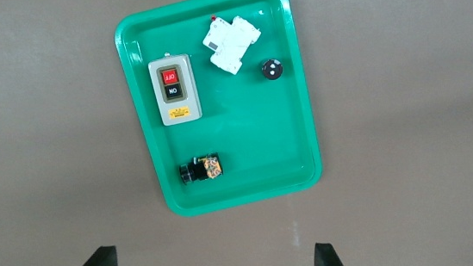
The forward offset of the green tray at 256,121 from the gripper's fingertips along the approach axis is 39 centimetres.
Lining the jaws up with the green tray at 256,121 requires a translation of 4 centimetres right and 3 centimetres up.
